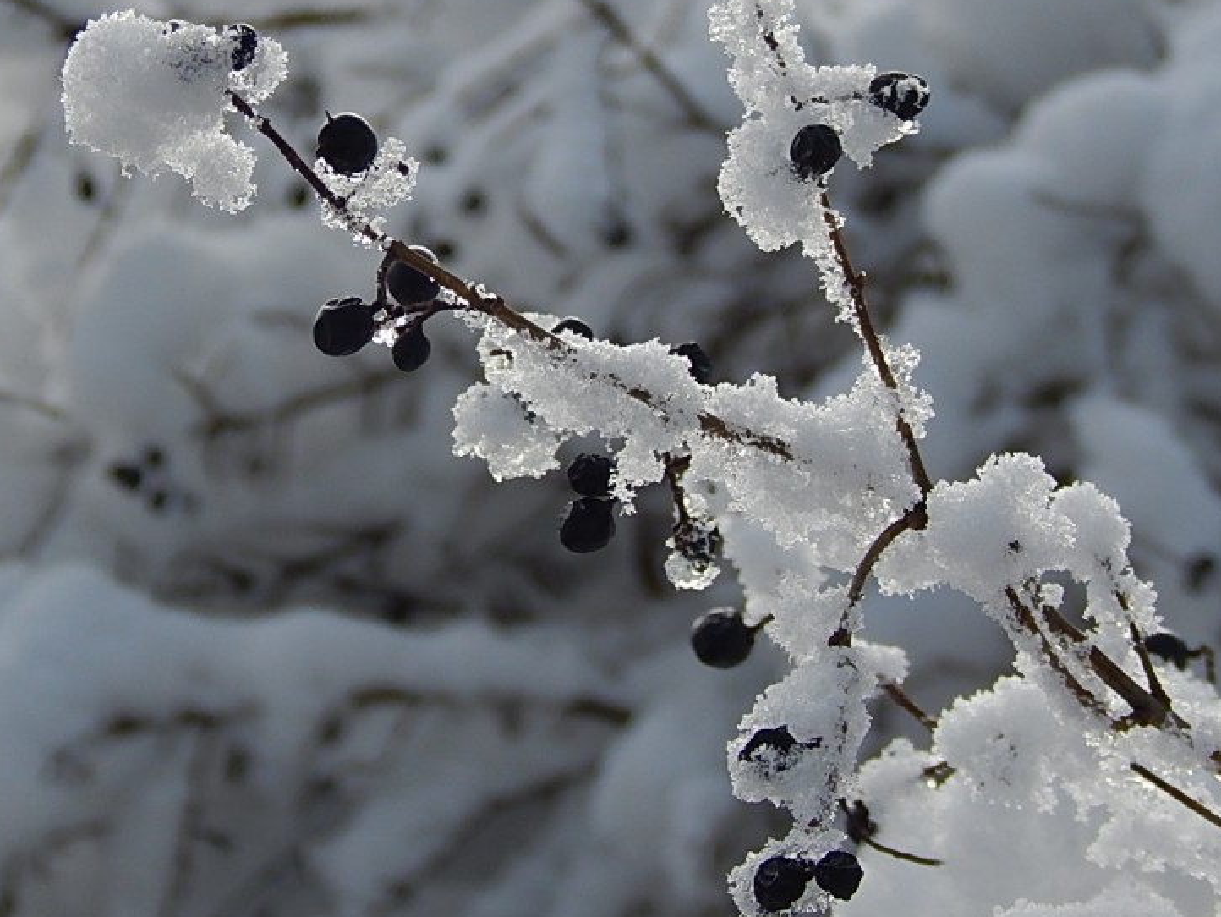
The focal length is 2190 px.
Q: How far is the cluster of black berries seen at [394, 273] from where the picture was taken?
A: about 10.5 inches
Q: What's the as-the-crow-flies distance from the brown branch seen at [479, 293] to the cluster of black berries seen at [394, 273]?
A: about 1.0 inches
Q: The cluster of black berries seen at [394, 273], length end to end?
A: about 1.7 inches
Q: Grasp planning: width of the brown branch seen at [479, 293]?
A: about 0.1 inches
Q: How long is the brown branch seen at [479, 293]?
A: about 2.9 inches
